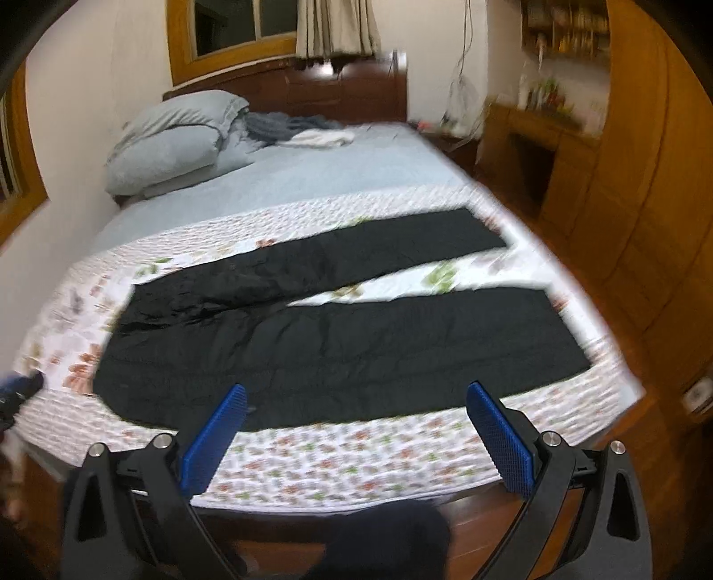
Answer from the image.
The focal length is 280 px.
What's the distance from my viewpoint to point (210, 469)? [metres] Maybe 0.071 m.
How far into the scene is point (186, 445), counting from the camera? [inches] Maybe 2.6 in.
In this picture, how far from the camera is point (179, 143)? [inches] Point (179, 143) sits about 35.3 in away.
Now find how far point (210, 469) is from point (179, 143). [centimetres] It comes to 137.3 cm.
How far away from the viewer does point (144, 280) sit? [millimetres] The camera is 596 mm from point (144, 280).
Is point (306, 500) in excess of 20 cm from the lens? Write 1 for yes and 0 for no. 1
